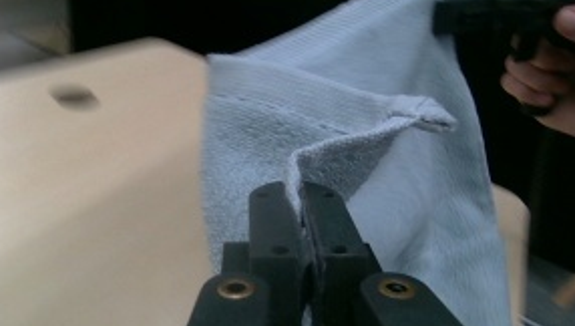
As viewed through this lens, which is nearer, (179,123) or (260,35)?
(179,123)

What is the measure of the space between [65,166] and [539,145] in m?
1.250

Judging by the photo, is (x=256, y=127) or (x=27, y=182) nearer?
(x=256, y=127)

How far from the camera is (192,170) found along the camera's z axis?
450 millimetres

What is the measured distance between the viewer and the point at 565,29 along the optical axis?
0.318 m

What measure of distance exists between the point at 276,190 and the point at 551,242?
5.078ft

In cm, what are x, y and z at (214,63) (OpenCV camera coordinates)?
(-2.9, -3.9, 17.4)

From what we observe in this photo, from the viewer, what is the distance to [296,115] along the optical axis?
6.51 inches

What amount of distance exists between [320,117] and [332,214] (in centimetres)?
7.8

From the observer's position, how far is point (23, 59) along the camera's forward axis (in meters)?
1.946

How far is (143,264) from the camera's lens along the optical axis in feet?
1.073

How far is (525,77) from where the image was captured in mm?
366

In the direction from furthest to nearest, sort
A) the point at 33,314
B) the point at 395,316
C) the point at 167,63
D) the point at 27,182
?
the point at 167,63 → the point at 27,182 → the point at 33,314 → the point at 395,316

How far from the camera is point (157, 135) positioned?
487mm

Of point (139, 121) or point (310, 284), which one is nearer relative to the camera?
point (310, 284)

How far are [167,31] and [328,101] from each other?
1.414 metres

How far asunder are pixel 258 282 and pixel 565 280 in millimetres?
1725

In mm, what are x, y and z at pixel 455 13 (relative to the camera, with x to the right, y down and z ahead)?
(117, -105, 325)

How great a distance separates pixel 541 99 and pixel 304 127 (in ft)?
0.943

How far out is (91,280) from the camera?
30.1 cm

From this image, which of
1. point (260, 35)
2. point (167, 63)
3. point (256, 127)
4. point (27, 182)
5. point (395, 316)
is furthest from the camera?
point (260, 35)

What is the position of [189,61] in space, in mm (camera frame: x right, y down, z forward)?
(-156, -160, 693)

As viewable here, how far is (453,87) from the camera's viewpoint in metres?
0.314
